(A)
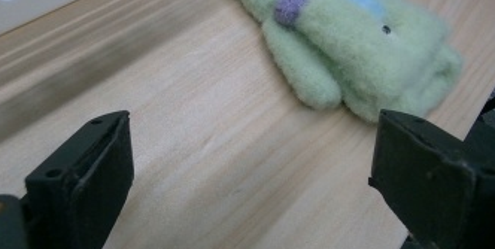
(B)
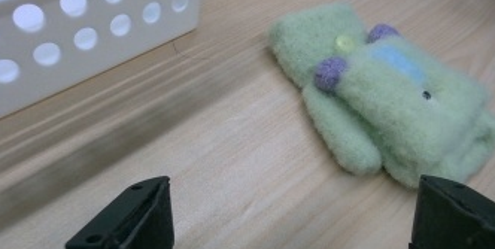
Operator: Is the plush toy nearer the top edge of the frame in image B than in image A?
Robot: no
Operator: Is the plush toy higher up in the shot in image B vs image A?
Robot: no
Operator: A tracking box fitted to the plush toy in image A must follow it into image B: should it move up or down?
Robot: down
